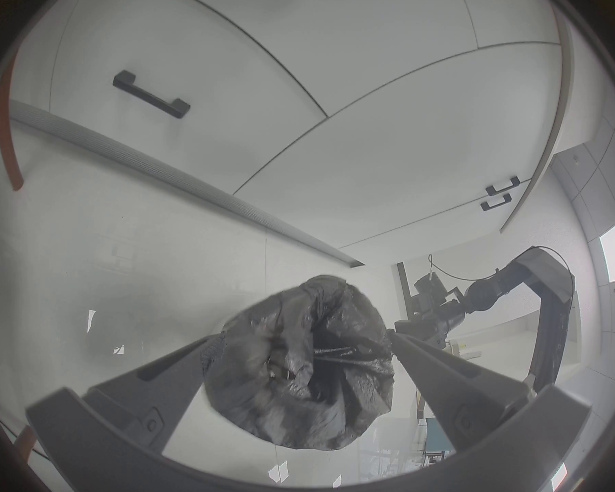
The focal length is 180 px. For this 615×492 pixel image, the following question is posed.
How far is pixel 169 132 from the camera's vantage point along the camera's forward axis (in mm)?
182

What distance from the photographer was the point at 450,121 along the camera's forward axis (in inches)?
7.35

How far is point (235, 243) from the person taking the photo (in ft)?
1.43

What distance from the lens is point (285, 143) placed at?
23.7cm

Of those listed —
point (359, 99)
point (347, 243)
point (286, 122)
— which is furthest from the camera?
point (347, 243)

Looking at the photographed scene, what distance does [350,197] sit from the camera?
363 mm

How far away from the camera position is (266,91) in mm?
163

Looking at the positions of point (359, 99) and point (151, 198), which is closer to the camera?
point (359, 99)

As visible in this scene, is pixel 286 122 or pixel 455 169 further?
pixel 455 169

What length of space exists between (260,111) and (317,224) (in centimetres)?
30.8

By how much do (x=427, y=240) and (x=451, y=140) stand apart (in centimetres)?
47.0

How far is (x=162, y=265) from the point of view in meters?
0.28

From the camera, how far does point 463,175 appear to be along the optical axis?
0.29 m

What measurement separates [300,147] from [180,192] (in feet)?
0.98

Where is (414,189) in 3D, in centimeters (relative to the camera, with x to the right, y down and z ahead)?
(23.0, -12.3, 33.8)

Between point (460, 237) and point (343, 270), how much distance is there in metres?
0.56

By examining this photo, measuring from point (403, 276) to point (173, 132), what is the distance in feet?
7.83

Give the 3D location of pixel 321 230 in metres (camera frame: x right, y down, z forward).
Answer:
(0.038, -0.042, 0.496)

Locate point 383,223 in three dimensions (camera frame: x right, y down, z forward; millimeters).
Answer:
(209, -64, 469)

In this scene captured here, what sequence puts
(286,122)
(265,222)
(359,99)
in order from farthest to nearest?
(265,222) > (286,122) > (359,99)

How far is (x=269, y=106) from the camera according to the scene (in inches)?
7.14

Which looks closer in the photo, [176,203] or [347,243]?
[176,203]

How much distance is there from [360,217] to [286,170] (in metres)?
0.23
